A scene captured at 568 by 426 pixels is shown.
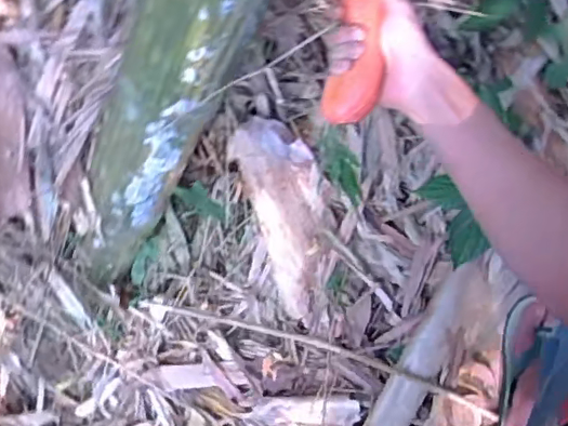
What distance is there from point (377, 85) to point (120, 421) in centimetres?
99.7

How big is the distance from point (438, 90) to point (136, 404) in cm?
96.0

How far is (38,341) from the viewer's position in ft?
4.161

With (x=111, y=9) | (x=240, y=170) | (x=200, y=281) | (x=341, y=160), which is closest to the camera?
(x=341, y=160)

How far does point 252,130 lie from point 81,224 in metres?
0.332

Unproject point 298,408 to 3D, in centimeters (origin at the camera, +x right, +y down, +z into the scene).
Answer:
(2.5, 34.2, 106.8)

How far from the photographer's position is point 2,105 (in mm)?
971

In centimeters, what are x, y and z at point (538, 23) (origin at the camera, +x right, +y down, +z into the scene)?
(39.0, -29.1, 93.4)

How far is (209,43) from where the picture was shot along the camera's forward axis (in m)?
0.715

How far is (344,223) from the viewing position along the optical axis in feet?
3.432

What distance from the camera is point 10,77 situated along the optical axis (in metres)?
0.952

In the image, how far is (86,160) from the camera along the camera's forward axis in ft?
3.163

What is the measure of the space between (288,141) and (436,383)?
1.535ft

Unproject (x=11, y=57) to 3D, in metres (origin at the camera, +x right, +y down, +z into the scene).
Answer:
(-0.419, -0.239, 0.937)

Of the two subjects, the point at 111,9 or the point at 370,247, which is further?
the point at 370,247

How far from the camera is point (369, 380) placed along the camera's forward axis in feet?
3.398

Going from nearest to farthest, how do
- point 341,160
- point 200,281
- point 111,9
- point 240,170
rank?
1. point 341,160
2. point 111,9
3. point 240,170
4. point 200,281

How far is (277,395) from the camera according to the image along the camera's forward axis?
3.596 feet

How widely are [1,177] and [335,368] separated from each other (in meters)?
0.644

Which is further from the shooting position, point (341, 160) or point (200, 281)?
point (200, 281)

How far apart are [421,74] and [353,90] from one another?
0.213ft

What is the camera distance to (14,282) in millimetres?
1104

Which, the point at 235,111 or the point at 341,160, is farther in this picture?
the point at 235,111
